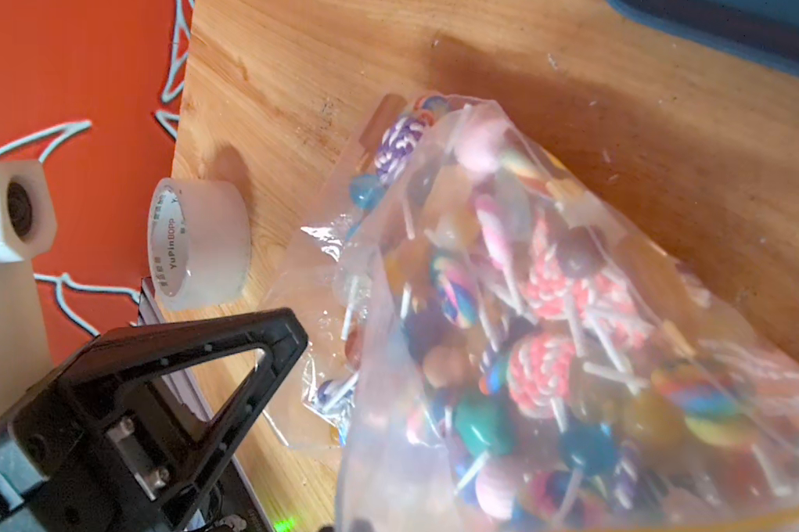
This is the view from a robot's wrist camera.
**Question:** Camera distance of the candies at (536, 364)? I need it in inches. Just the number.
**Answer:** 5.9

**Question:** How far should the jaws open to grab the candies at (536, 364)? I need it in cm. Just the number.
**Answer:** 1.7

